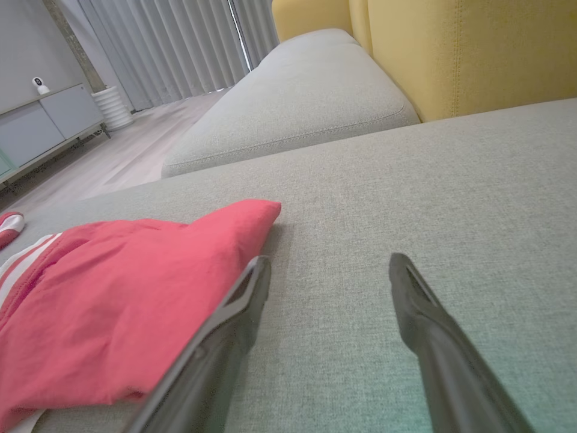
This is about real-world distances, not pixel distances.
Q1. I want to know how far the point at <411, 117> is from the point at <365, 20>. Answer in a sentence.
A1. The point at <411, 117> and the point at <365, 20> are 45.8 in apart.

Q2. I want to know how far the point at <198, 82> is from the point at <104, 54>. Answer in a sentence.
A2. The point at <198, 82> and the point at <104, 54> are 42.3 in apart.

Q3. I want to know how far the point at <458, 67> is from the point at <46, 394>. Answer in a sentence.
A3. The point at <458, 67> and the point at <46, 394> are 22.9 in apart.

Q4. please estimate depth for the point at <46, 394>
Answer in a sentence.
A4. In camera coordinates, the point at <46, 394> has a depth of 6.2 in.

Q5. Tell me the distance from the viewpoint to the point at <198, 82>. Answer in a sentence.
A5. Relative to the camera, the point at <198, 82> sits at a depth of 147.0 in.

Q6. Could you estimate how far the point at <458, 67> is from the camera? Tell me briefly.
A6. The camera depth at the point at <458, 67> is 17.5 in.

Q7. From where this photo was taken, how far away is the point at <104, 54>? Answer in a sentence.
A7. The distance from the camera to the point at <104, 54> comes out to 145.6 in.

